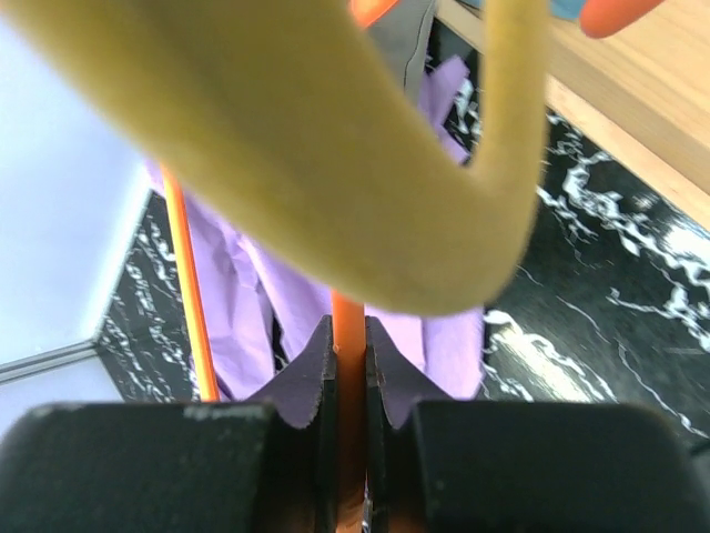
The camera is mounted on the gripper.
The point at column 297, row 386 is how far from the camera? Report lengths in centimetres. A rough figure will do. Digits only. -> 9
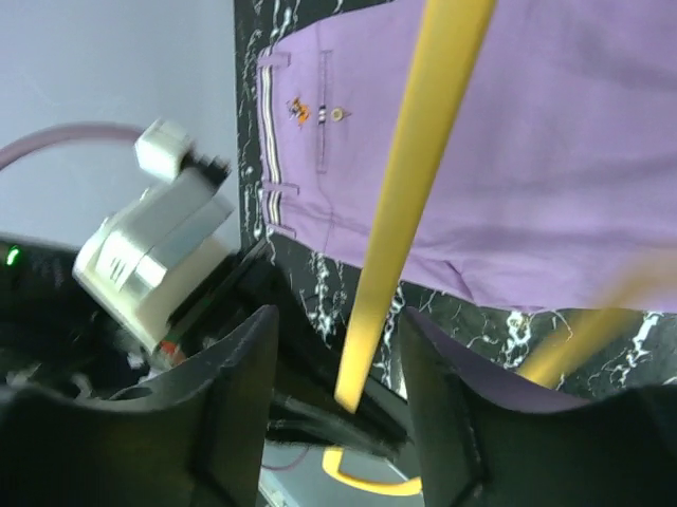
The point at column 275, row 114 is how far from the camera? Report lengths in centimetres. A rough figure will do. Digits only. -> 51
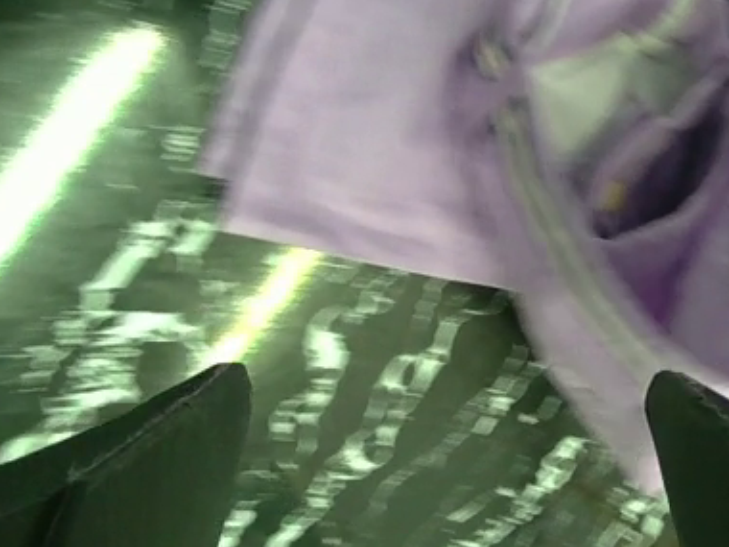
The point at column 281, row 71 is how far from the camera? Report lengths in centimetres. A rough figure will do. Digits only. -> 27
